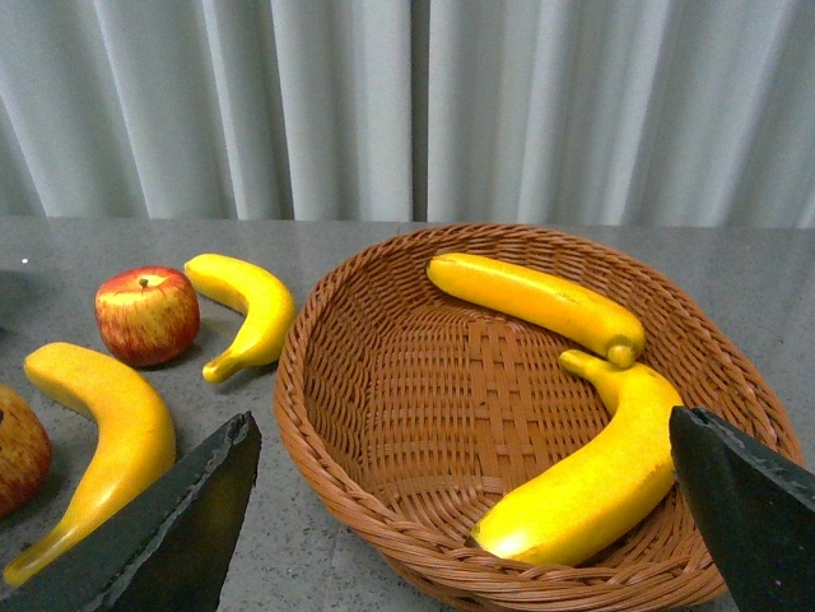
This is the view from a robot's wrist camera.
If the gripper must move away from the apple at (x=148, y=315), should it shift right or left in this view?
Right
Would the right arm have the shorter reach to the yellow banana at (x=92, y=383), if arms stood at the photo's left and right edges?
No
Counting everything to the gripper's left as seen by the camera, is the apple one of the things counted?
Yes
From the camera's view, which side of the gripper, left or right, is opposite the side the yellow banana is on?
Right
